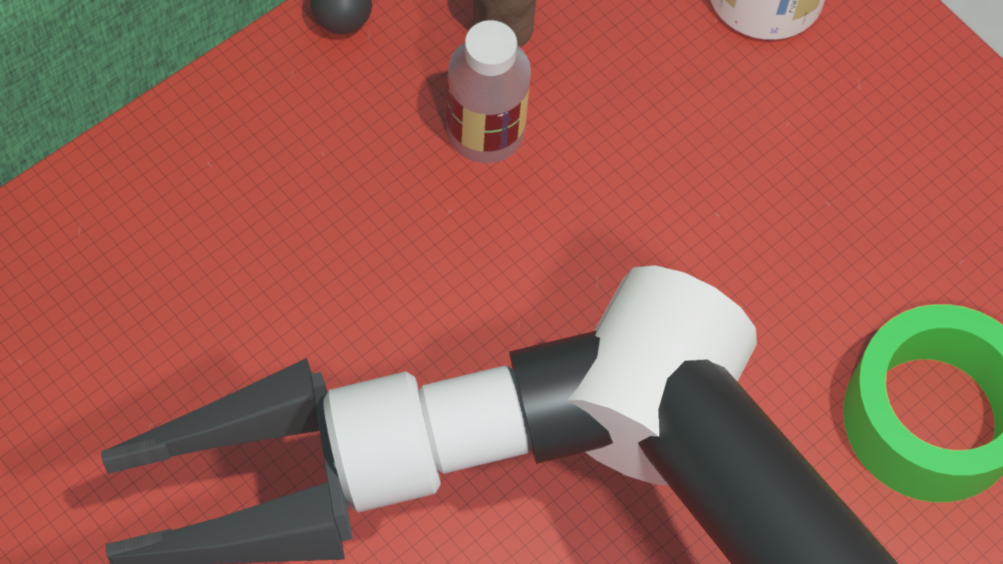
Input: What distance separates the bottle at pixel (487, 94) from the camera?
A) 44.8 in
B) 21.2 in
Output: A
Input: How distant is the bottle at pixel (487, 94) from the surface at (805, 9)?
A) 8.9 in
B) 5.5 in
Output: A
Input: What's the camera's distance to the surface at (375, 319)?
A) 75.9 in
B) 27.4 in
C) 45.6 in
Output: C
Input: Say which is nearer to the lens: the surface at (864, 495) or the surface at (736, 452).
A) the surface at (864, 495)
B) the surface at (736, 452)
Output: B
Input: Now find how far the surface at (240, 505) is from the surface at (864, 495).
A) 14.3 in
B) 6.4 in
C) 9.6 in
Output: A
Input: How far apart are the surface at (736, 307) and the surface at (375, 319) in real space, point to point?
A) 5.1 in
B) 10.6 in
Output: B
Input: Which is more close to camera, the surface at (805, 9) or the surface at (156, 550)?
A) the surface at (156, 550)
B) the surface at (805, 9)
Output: A
